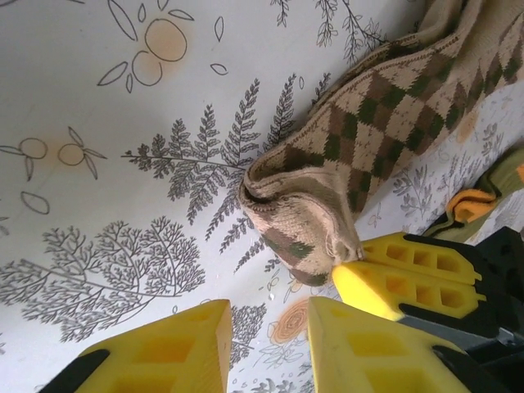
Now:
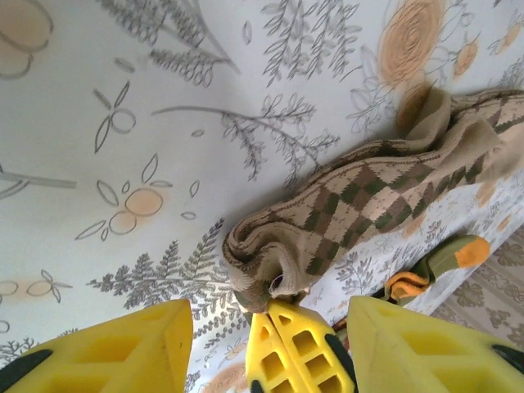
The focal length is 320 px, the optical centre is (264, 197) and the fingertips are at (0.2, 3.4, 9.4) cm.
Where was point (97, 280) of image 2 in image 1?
[133, 152]
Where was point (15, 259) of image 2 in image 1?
[36, 105]
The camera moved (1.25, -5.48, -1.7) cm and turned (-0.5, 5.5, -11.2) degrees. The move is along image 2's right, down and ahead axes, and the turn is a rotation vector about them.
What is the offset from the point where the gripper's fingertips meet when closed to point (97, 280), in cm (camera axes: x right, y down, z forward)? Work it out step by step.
Match in image 1: (133, 152)
Lens distortion: small
Corrected for the turn = (133, 152) rotated by (0.5, -5.5, 11.2) degrees = (108, 118)
Parallax in y = 118 - 280 = -162 px
Pixels from centre = 118 - 197 = -79 px
Depth = (focal length · move down - pixels from centre · move ahead) / parallax = (320 · (-5.48) - (-79) · (-1.7)) / (-162) = (-1753.6 - 134.3) / (-162) = -1887.9 / (-162) = 11.7 cm
Right of the camera = (x - centre x) · depth / focal length = (97 - 264) · 11.7 / 320 = -6.1 cm
Down from the camera = (y - centre y) · depth / focal length = (280 - 197) · 11.7 / 320 = 3.0 cm
Offset = (right, down, depth) - fingertips = (-6.1, 3.0, 11.7) - (0.2, 3.4, 9.4) = (-6.3, -0.4, 2.3) cm
Between the fingers? no
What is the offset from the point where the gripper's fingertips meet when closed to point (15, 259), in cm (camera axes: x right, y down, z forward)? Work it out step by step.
Match in image 1: (36, 105)
Lens distortion: small
Corrected for the turn = (36, 105) rotated by (0.5, -5.5, 11.2) degrees = (11, 46)
Parallax in y = 46 - 259 = -213 px
Pixels from centre = 46 - 197 = -151 px
Depth = (focal length · move down - pixels from centre · move ahead) / parallax = (320 · (-5.48) - (-151) · (-1.7)) / (-213) = (-1753.6 - 256.7) / (-213) = -2010.3 / (-213) = 9.4 cm
Right of the camera ≈ -7.5 cm
Down from the camera ≈ 1.9 cm
Offset = (right, down, depth) - fingertips = (-7.5, 1.9, 9.4) - (0.2, 3.4, 9.4) = (-7.7, -1.5, 0.0) cm
Between the fingers? no
